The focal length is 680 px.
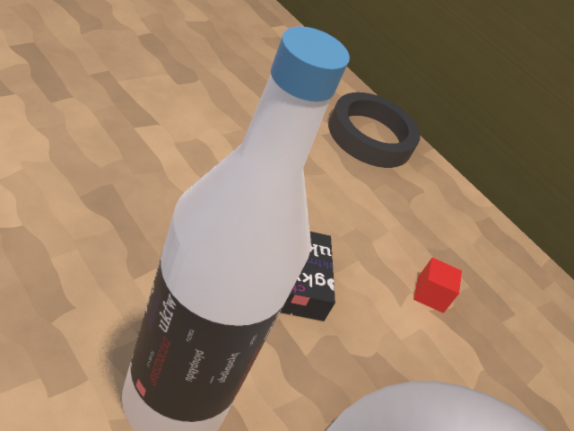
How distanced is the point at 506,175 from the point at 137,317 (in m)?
0.532

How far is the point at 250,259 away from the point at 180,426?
16.5cm

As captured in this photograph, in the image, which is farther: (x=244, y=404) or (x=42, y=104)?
(x=42, y=104)

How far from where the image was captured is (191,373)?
39.5 cm

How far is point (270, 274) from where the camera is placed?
0.338 m

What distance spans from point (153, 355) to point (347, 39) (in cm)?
70.2

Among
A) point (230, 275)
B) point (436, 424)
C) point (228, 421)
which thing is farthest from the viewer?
point (436, 424)

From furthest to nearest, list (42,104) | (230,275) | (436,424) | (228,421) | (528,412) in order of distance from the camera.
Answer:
(42,104), (528,412), (436,424), (228,421), (230,275)

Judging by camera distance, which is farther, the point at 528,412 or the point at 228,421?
the point at 528,412

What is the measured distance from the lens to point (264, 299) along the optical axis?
1.150 feet

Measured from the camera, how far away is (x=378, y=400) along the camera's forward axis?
0.519 m

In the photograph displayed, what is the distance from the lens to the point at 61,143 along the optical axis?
62.7 centimetres

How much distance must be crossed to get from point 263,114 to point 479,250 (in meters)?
0.471

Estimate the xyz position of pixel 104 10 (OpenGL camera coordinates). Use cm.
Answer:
(-21.6, 24.2, -79.9)

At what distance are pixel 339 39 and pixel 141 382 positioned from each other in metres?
0.704

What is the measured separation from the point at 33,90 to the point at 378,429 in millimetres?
454

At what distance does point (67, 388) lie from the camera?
1.533 ft

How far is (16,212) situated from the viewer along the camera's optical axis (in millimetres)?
557

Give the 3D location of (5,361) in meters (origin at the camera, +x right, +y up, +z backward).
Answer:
(-0.194, -0.101, -0.467)

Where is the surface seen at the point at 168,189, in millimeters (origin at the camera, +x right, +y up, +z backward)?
(-111, 24, -629)

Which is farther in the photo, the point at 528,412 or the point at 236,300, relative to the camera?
the point at 528,412

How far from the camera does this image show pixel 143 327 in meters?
0.413

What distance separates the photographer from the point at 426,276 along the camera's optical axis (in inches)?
24.50
